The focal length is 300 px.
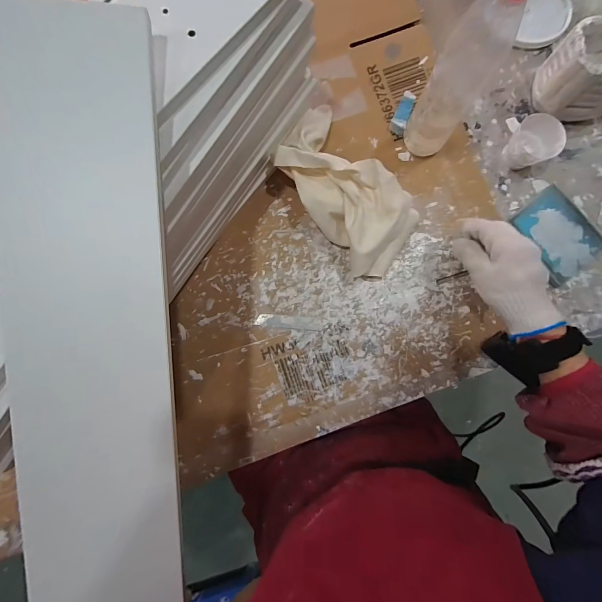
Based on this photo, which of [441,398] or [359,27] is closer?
[359,27]

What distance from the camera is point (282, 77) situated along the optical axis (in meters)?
0.329

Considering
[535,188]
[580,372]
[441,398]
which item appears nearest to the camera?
[580,372]

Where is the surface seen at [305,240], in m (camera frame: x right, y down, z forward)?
(0.007, -0.088, 0.429)

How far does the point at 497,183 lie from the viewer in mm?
443

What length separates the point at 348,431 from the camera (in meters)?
0.440

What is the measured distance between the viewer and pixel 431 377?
416mm

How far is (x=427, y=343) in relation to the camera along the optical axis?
1.358ft

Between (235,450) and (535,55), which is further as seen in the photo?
(535,55)

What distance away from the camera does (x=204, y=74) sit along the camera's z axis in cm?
26.4

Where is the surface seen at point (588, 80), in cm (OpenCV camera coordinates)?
(36.5, -28.0, 37.4)

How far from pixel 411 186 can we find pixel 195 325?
37.1cm

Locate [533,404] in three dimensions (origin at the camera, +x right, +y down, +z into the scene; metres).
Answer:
(0.251, 0.111, 0.318)

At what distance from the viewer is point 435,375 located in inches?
16.37

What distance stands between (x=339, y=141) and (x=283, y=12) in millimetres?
177

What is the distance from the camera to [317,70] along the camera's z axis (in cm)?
44.5

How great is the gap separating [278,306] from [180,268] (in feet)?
0.457

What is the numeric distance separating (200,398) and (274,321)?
14.6 cm

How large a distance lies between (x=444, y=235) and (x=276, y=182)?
25.7cm

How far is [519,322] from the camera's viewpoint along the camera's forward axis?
1.016 feet

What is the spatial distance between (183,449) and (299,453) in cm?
17.1

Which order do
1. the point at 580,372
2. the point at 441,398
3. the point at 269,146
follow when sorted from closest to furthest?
1. the point at 580,372
2. the point at 269,146
3. the point at 441,398
